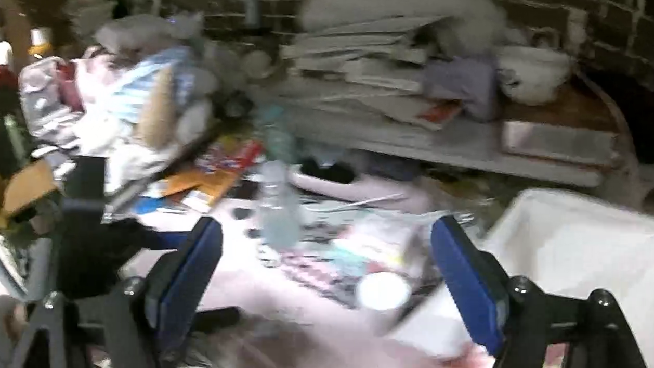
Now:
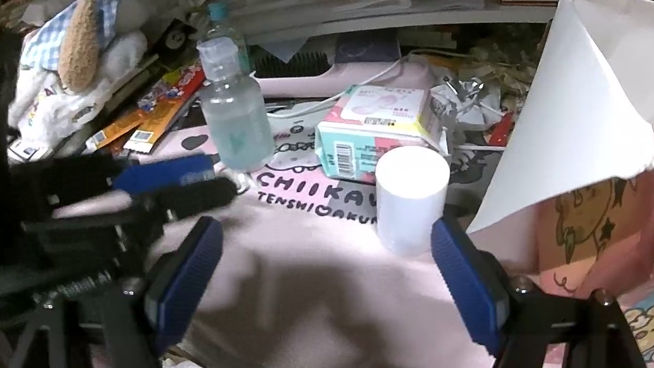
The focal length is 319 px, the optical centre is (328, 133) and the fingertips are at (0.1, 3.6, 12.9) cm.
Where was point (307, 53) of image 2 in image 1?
[341, 162]
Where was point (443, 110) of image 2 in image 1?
[423, 243]
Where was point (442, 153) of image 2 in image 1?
[409, 277]
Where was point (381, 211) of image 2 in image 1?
[360, 309]
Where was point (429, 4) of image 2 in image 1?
[444, 146]
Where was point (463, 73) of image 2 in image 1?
[460, 202]
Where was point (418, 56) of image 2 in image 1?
[428, 180]
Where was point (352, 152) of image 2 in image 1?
[352, 262]
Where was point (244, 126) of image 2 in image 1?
[283, 224]
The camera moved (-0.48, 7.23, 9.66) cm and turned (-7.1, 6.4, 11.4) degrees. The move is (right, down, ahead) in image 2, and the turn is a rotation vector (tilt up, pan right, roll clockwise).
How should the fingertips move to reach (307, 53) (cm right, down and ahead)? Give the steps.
Match in image 1: (341, 162)
Lens distortion: small
With the camera's turn undone = (341, 162) rotated by (7.1, -6.4, -11.4) degrees = (307, 123)
Shift in y = 123 − 53 = 70 px
Pixels from centre = 123 − 133 = -10 px
Depth = (focal length × move down − pixels from centre × move ahead) / shift = (319 × 7.23 − (-10) × 9.66) / 70 = (2306.37 − (-96.6)) / 70 = 2402.97 / 70 = 34.3 cm
Right of the camera ≈ -2.3 cm
Down from the camera ≈ -8.9 cm
From the fingertips = (right, down, depth) − fingertips = (-2.3, -8.9, 34.3) − (0.1, 3.6, 12.9) = (-2.4, -12.5, 21.4) cm
If I closed now, would that point be between the fingertips? no
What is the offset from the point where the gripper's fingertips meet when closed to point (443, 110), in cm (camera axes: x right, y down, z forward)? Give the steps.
Match in image 1: (423, 243)
Lens distortion: too large to triangulate
Depth by eye ≈ 22.4 cm
Right of the camera ≈ 8.5 cm
Down from the camera ≈ -1.7 cm
From the fingertips = (right, down, depth) − fingertips = (8.5, -1.7, 22.4) − (0.1, 3.6, 12.9) = (8.4, -5.3, 9.5) cm
If I closed now, would that point be between the fingertips? no
